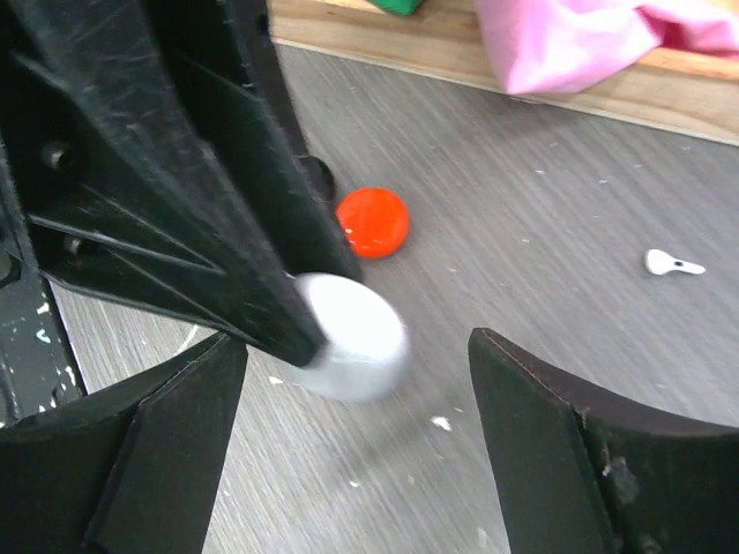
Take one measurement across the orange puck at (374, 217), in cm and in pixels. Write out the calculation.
Physical size ≈ 4.7 cm
Endpoints: (361, 189), (390, 252)
Apparent size = sqrt((390 - 361)^2 + (252 - 189)^2) = 69 px
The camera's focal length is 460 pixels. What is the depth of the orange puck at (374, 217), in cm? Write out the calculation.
Distance = focal length * physical size / apparent size = 460 * 4.7 / 69 = 31.3 cm
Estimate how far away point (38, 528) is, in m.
0.061
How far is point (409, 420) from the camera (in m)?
0.273
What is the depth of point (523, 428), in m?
0.101
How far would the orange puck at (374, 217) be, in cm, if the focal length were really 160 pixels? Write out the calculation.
Distance = focal length * physical size / apparent size = 160 * 4.7 / 69 = 10.9 cm
